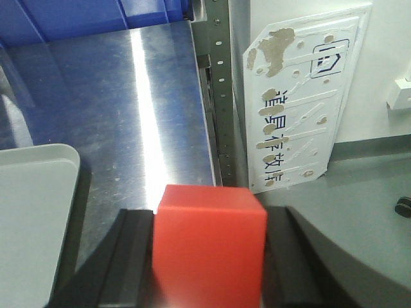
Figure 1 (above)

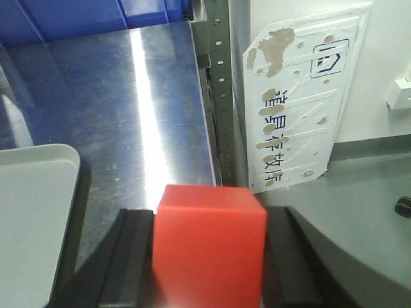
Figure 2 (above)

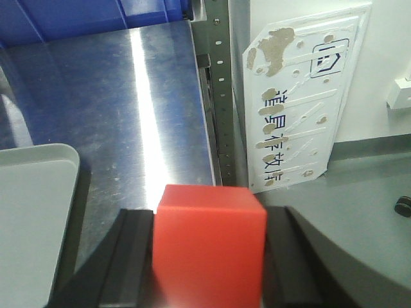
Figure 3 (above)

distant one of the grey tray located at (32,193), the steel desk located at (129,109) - the steel desk
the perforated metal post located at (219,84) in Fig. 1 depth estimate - 78 cm
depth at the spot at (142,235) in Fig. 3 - 9 cm
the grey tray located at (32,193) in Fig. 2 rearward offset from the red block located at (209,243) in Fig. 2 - 23 cm
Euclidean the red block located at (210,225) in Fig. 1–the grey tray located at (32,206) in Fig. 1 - 28 cm
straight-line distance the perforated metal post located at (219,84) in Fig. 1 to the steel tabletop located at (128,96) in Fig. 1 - 40 cm
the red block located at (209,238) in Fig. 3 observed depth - 9 cm
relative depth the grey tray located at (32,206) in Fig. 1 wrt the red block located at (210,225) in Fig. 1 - 22 cm
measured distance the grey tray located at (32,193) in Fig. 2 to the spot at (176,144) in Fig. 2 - 15 cm
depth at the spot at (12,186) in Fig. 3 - 32 cm
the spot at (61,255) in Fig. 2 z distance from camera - 26 cm
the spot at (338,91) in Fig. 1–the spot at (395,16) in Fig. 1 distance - 23 cm
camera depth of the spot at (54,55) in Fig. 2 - 49 cm
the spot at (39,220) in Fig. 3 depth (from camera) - 30 cm
